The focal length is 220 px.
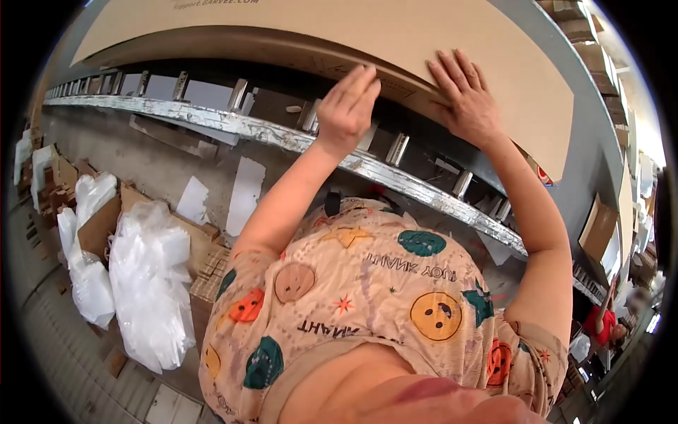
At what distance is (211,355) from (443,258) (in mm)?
244

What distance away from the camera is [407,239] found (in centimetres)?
23.1

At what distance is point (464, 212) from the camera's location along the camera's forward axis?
1.694ft

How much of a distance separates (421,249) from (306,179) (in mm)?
195

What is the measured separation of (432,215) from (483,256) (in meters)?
0.718

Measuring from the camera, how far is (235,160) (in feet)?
3.908

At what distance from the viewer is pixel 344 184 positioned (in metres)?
1.255

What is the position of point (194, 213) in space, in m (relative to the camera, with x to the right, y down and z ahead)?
(-1.066, -0.062, 1.346)

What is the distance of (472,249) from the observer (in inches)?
60.27

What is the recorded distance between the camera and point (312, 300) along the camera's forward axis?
17.6 cm

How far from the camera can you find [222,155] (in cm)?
117.6

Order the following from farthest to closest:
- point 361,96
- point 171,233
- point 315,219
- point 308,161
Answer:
point 171,233
point 315,219
point 308,161
point 361,96

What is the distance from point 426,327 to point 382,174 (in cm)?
38.2

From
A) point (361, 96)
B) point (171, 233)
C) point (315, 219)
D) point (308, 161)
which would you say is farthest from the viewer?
point (171, 233)

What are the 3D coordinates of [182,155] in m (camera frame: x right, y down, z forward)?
(-1.075, -0.458, 1.164)

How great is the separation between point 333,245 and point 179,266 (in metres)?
1.584

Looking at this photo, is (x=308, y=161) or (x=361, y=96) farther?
(x=308, y=161)

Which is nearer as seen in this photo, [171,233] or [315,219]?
[315,219]

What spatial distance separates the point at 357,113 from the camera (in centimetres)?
25.4

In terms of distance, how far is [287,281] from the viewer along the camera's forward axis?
7.94 inches

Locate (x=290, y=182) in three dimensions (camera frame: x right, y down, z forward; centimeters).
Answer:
(-7.1, -5.8, 31.3)

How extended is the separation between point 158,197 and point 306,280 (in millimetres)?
1843
